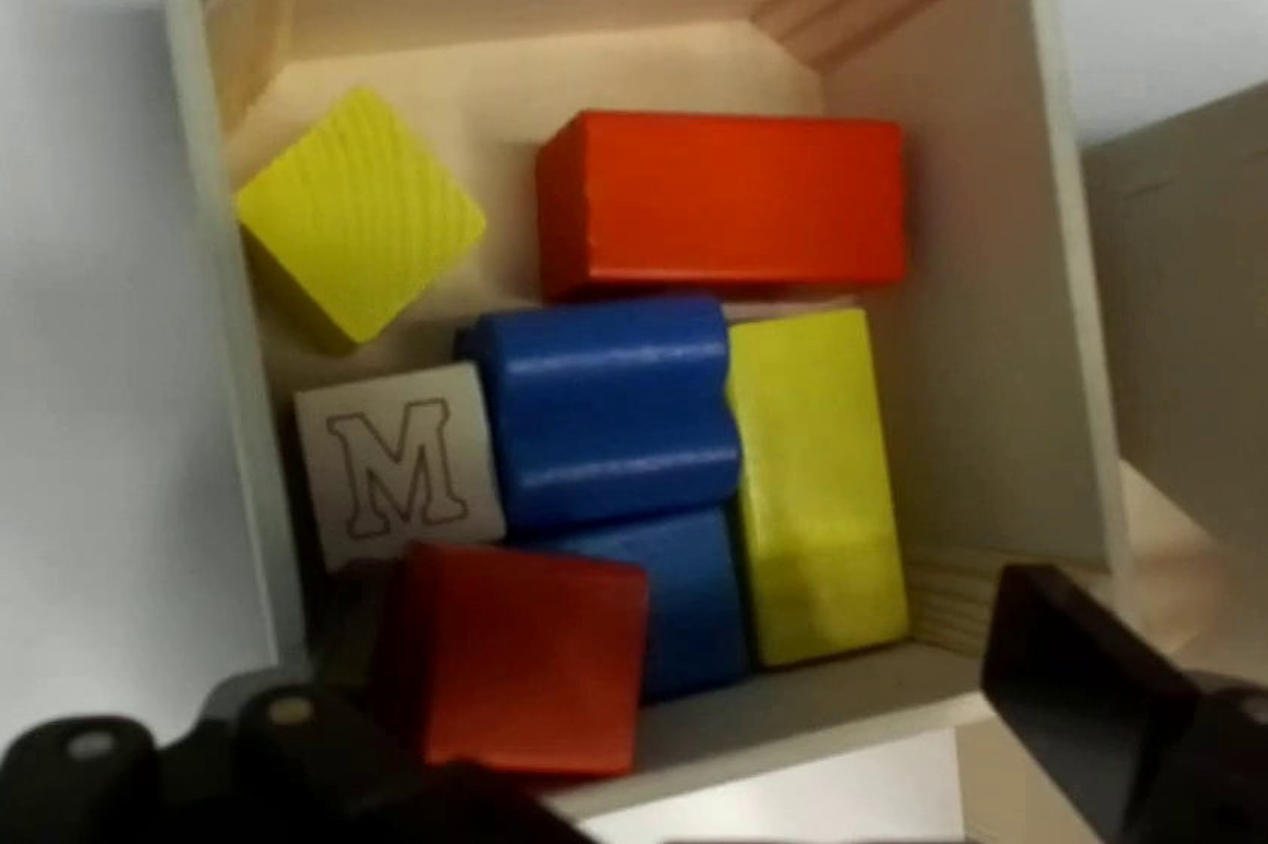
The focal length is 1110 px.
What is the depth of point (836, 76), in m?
0.22
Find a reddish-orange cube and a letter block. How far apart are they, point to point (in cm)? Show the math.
Reddish-orange cube: pixel (535, 659), depth ≈ 16.0 cm
Letter block: pixel (397, 464), depth ≈ 18.0 cm
Offset across the image ≈ 3.6 cm
Depth offset = 18.0 − 16.0 = 2.0 cm
Total distance = √(offset across the image² + depth offset²) = √(3.6² + 2.0²) = 4.1 cm
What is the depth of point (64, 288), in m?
0.20
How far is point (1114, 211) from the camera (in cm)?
18.6
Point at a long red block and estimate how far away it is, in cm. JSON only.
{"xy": [735, 199], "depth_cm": 19.1}
